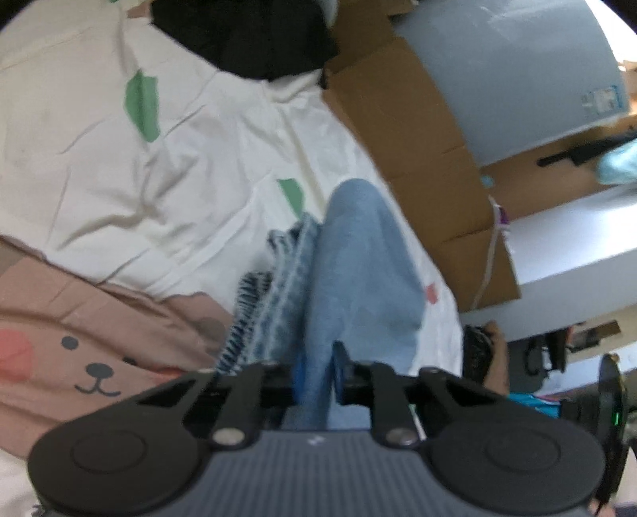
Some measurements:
Point to the bedsheet.
(x=199, y=167)
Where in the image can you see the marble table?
This photo doesn't show any marble table.
